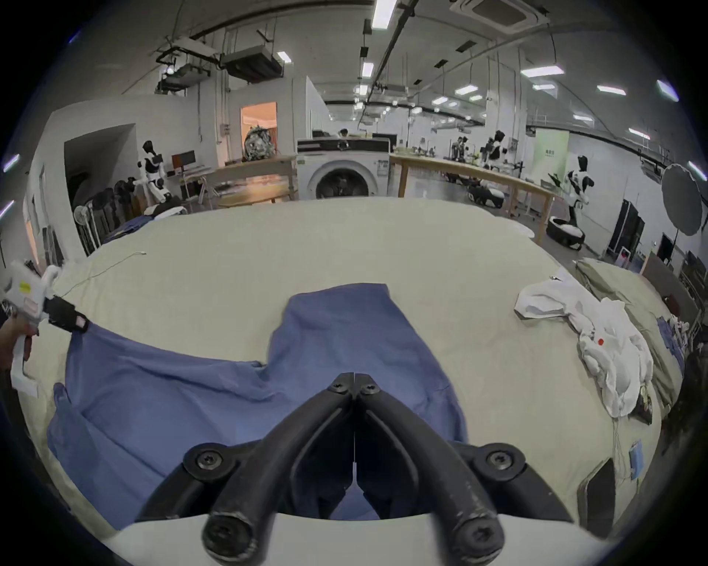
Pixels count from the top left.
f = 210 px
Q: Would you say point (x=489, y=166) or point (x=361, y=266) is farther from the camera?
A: point (x=489, y=166)
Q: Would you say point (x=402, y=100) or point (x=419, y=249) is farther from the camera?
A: point (x=402, y=100)
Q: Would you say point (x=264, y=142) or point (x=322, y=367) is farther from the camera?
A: point (x=264, y=142)
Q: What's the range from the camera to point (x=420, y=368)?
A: around 0.213 m
